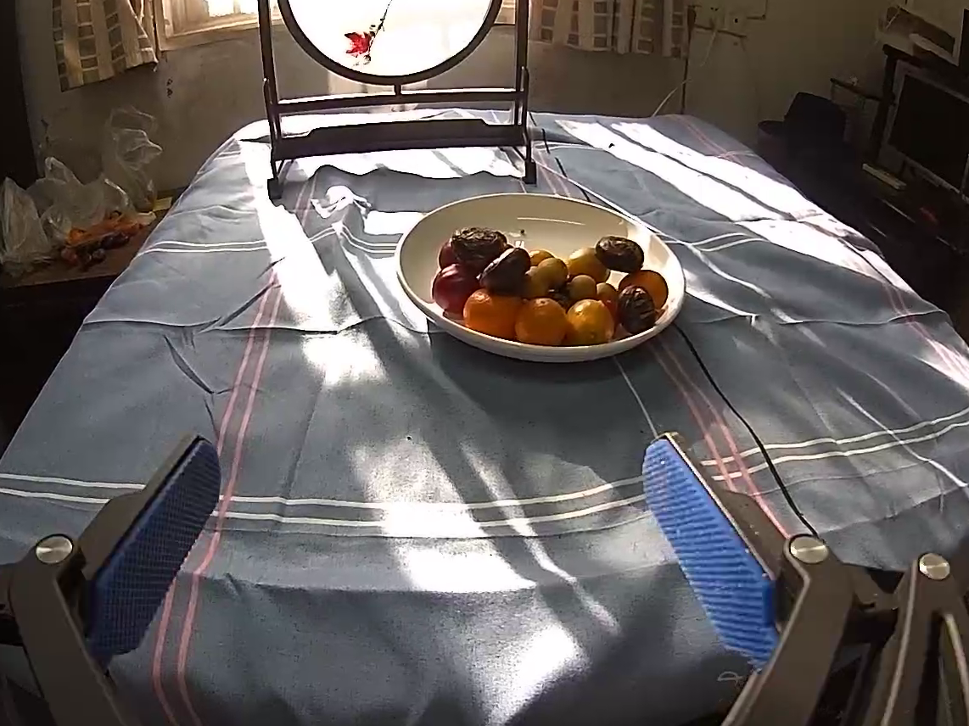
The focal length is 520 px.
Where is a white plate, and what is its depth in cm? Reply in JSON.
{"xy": [561, 226], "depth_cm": 53.8}
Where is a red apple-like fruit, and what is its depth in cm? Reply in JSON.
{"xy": [452, 284], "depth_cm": 41.3}
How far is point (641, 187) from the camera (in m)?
0.68
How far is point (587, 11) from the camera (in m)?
1.07
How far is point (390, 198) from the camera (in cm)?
63.8
